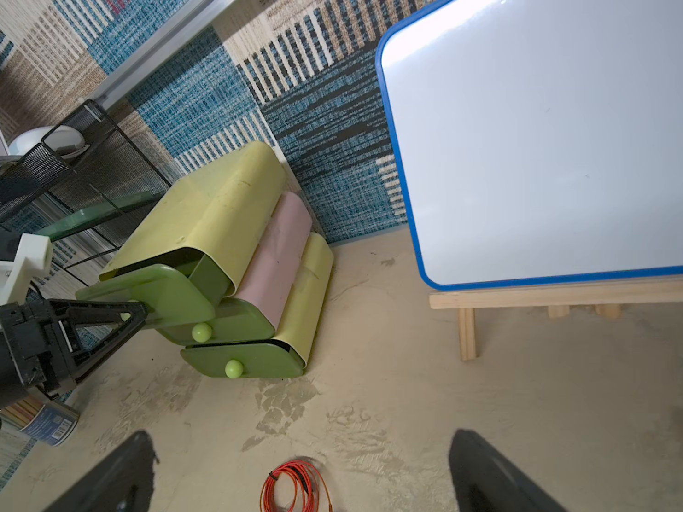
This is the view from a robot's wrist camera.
Would a move to the left bring the gripper in line with the whiteboard at column 568, row 113? Return a boolean. false
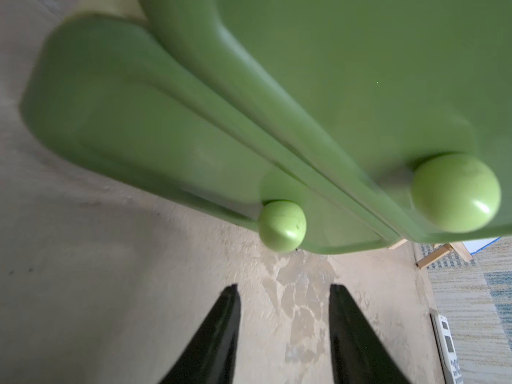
Would a move to the left bring the gripper in line with the round light-green knob at column 455, row 189? Return a boolean. false
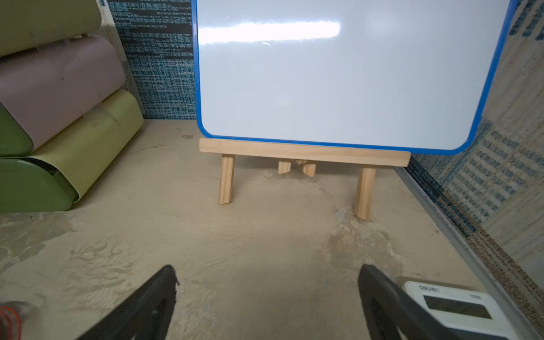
Would a move to the left bring the gripper in line with the whiteboard at column 357, row 73? Return a boolean. false
